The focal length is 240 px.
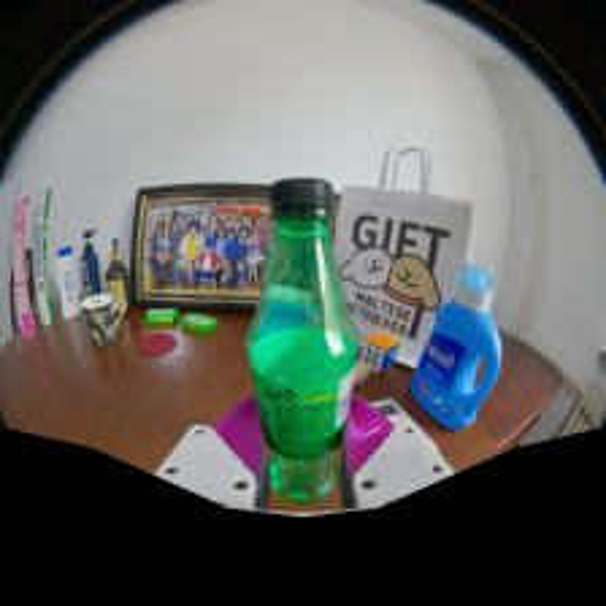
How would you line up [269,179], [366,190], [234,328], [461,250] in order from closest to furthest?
[461,250] < [366,190] < [234,328] < [269,179]

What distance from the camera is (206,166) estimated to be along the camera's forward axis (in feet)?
1.89

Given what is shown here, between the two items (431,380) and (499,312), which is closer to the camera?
(431,380)

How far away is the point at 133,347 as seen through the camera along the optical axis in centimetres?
39.7

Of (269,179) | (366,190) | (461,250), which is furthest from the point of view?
(269,179)

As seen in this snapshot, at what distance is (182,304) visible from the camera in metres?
0.59

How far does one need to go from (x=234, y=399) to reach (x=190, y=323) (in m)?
0.26

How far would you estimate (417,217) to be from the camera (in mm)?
392

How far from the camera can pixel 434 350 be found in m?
0.33

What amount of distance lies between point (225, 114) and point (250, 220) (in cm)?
37.8

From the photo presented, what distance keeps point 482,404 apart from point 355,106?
37.83 inches

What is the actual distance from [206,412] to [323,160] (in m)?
0.71

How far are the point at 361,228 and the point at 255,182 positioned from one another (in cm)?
35.0

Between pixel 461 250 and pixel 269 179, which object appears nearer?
pixel 461 250

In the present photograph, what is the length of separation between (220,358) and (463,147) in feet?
3.92

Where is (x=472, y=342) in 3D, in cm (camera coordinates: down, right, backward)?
(5.5, 23.3, -26.2)

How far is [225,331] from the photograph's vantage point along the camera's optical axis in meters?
0.53

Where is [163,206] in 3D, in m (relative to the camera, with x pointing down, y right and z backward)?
(-0.274, -0.401, -0.553)

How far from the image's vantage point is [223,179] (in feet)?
1.97

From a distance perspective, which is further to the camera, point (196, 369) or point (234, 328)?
point (234, 328)

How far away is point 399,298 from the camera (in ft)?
1.47

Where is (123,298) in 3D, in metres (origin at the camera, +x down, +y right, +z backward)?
(-0.009, -0.486, -0.499)

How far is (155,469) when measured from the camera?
0.17 meters
